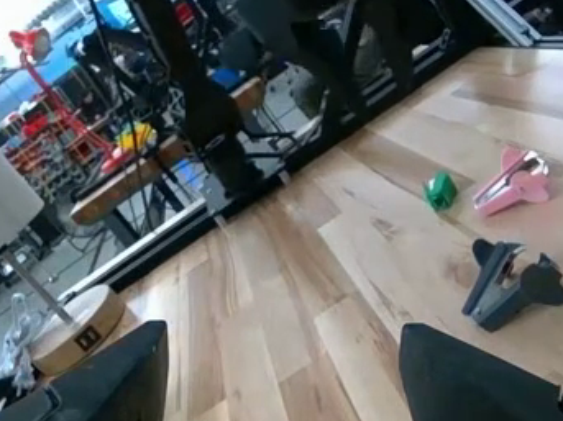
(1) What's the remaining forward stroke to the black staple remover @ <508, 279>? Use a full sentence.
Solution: The approach-axis offset between the TCP and the black staple remover @ <508, 279> is 207 mm.
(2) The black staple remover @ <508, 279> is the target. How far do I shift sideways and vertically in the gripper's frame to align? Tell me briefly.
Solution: Go 153 mm to the right and 64 mm down.
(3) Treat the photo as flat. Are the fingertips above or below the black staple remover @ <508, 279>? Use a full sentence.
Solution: The fingertips appear below the black staple remover @ <508, 279> in the photo.
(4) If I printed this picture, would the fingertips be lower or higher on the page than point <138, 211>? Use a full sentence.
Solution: The fingertips are lower in the picture.
